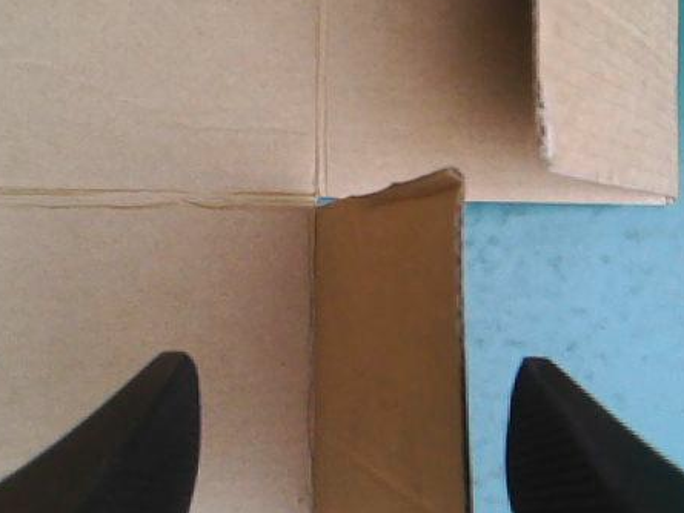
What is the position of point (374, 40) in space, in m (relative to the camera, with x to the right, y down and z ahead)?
(0.009, -0.059, 0.206)

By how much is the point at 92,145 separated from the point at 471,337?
0.11m

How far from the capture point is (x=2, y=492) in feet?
0.27

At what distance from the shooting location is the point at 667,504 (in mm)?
81

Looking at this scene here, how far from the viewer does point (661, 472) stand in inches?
3.45

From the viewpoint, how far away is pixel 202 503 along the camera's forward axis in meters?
0.20

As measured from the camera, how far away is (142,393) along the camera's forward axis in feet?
0.34

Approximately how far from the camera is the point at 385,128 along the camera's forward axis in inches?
8.17

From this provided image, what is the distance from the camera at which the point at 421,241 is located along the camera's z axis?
140 millimetres

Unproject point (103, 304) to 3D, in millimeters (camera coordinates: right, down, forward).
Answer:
(-59, 12, 191)

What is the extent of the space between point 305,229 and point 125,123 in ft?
0.17

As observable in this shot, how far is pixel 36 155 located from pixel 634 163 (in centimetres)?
14.5

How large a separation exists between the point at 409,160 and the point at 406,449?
8.8 cm

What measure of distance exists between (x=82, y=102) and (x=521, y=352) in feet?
0.45

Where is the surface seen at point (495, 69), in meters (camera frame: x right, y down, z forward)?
(0.044, -0.054, 0.215)

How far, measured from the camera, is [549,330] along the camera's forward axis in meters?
0.22

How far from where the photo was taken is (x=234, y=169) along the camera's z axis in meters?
0.20

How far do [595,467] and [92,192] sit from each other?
0.14 meters
